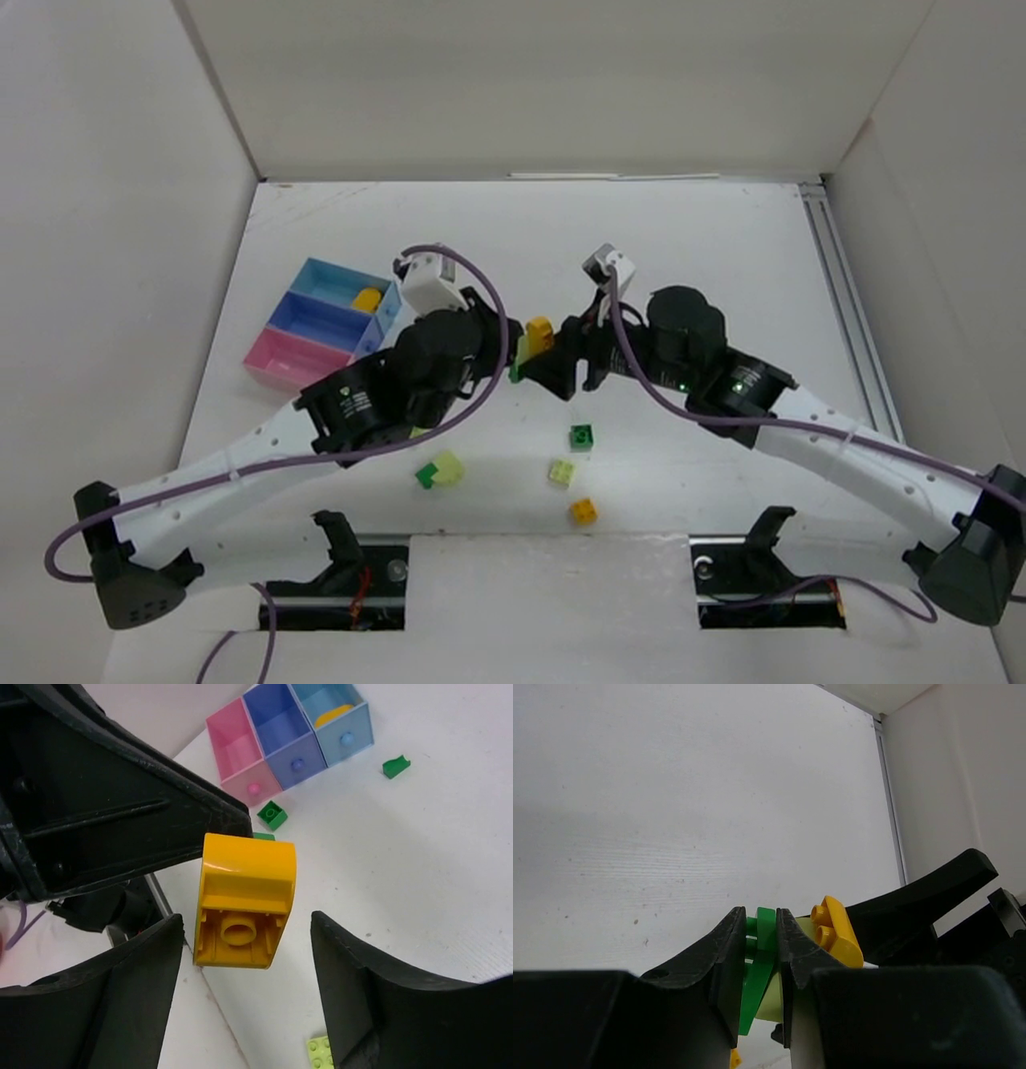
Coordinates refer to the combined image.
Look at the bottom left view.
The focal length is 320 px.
Q: Judging by the image, how wide do you think the yellow brick located at [244, 897] is? Tell me briefly.
A: The width of the yellow brick located at [244, 897] is 3.2 cm.
Q: Could you estimate how far the yellow brick located at [244, 897] is from the camera? Tell me briefly.
A: The range from the camera to the yellow brick located at [244, 897] is 10.9 cm.
